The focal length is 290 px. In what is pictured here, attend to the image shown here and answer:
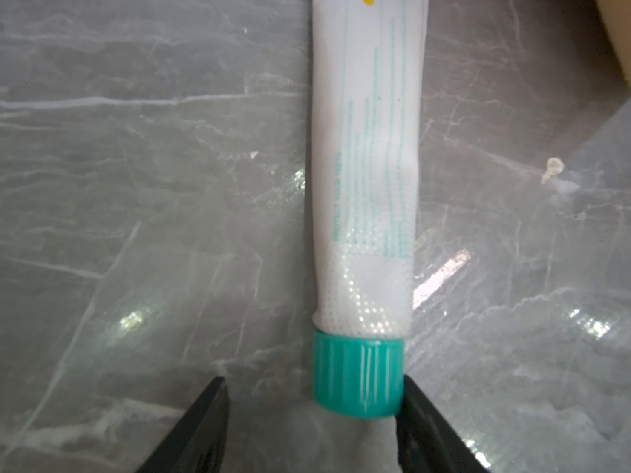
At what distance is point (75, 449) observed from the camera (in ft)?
0.301

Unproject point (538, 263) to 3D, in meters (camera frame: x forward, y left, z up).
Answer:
(0.119, -0.093, -0.010)

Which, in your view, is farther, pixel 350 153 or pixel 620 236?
pixel 620 236

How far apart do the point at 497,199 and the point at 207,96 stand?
0.401 feet

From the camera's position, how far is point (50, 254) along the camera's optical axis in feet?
0.311

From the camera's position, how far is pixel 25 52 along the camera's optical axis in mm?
98

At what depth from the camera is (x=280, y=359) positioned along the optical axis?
102 millimetres

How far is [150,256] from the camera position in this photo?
0.325 feet

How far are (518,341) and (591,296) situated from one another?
0.039 m

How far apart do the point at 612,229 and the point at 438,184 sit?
0.271ft

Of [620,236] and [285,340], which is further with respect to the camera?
[620,236]

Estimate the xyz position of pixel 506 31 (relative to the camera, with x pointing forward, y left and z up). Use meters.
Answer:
(0.126, -0.086, 0.086)

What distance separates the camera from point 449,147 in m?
0.118

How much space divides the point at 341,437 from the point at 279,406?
0.025 metres

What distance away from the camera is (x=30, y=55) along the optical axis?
0.098m

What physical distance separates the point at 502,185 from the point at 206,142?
0.120 m

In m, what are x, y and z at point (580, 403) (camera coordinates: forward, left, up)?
(0.116, -0.107, -0.063)

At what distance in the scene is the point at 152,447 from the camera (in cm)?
9.5

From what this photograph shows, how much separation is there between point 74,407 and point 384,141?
0.130 metres

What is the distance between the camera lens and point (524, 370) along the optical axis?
114 mm
